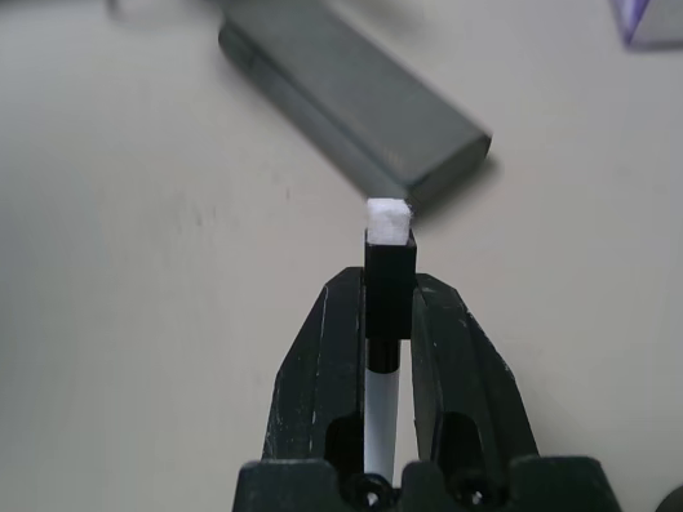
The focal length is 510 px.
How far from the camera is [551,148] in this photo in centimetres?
24.8

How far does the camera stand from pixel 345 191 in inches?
9.71

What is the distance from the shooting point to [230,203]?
24.9 centimetres

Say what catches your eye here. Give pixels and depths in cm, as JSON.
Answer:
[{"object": "slim white marker", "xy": [381, 421], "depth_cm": 13.4}]

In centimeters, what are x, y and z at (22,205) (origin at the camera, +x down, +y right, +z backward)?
(-2.6, -16.4, -25.6)

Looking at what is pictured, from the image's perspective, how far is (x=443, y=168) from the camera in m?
0.223

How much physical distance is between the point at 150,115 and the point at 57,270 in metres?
0.097

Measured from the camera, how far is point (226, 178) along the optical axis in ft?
0.836

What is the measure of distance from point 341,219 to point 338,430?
0.167 m

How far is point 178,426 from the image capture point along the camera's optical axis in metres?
0.207

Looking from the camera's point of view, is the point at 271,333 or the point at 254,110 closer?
the point at 271,333

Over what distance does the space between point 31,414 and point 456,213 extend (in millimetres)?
205

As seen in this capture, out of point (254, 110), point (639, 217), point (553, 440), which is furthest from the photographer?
point (254, 110)

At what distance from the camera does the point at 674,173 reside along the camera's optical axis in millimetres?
237

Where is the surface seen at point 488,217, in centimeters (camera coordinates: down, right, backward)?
(-1.8, 6.8, -23.5)

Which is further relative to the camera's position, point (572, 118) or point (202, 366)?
point (572, 118)

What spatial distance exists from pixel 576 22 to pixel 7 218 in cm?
32.2

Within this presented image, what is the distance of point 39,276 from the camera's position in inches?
9.41
